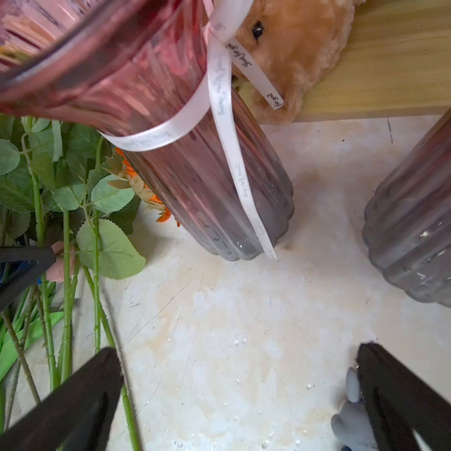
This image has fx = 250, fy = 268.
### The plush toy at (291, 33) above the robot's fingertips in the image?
yes

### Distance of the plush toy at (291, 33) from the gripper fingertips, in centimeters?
21.8

